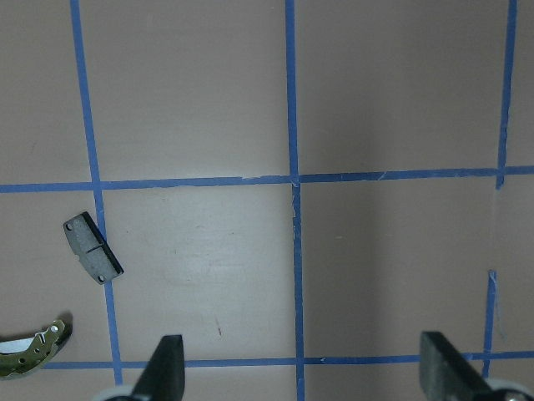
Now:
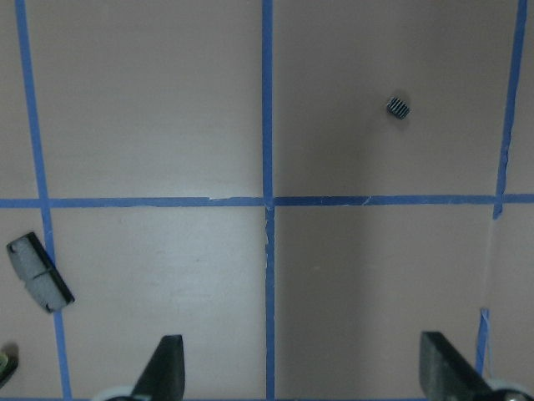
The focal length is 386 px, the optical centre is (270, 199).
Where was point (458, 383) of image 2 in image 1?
on the gripper
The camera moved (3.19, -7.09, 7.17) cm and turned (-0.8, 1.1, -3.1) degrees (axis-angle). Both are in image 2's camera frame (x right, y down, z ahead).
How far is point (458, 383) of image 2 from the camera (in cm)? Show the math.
Match in image 1: it moves with the camera, so can't triangulate
Depth by eye ≈ 11.5 cm
